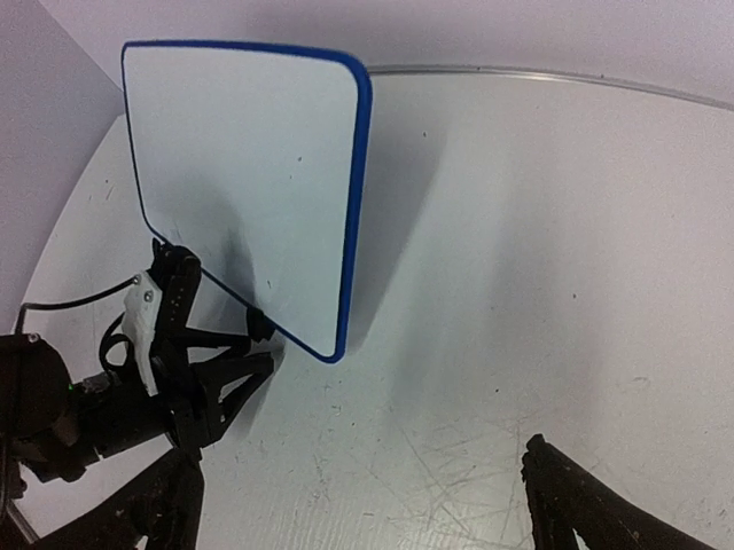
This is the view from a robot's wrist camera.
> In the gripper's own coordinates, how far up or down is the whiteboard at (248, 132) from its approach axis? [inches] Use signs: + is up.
2.6
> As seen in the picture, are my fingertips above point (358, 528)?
Yep.
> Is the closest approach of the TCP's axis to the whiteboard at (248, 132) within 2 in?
Nope.
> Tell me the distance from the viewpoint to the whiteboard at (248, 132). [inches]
9.0
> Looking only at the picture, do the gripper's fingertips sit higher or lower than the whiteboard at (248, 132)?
Lower.
